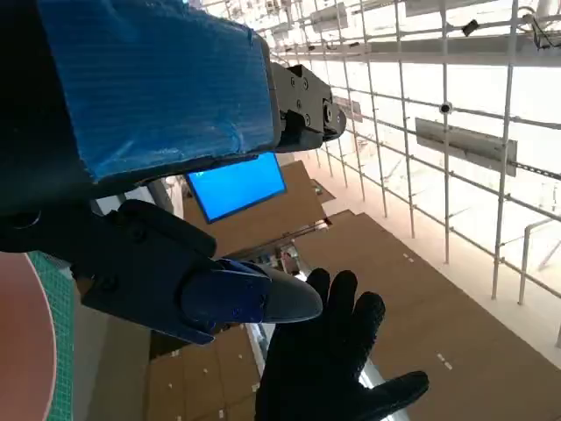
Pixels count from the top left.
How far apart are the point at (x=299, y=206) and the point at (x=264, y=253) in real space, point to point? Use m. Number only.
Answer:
0.64
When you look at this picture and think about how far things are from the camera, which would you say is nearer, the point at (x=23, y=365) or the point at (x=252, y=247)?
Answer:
point at (x=23, y=365)
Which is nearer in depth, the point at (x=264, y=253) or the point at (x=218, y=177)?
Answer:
point at (x=218, y=177)
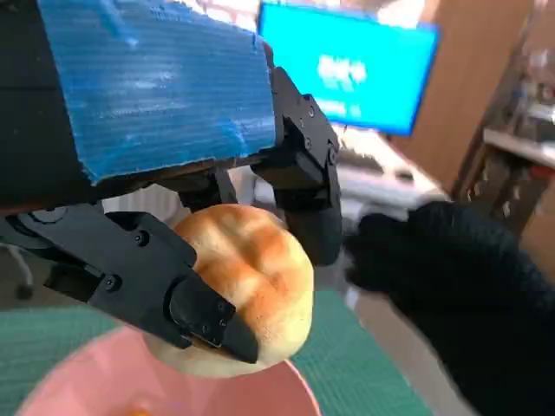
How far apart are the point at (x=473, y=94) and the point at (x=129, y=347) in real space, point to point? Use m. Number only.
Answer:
3.19
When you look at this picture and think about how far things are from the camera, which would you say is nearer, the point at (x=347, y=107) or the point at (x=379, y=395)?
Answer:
point at (x=379, y=395)
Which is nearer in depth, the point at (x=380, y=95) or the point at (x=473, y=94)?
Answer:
point at (x=380, y=95)
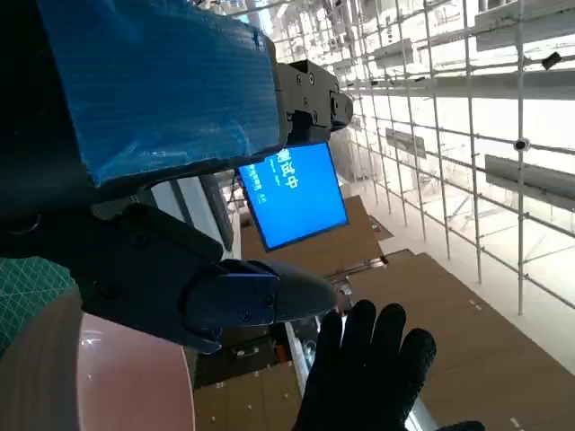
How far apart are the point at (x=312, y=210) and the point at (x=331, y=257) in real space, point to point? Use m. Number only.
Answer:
2.26
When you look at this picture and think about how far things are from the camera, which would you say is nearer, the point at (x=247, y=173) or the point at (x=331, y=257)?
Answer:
point at (x=247, y=173)
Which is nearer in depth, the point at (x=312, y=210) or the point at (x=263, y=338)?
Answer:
point at (x=312, y=210)
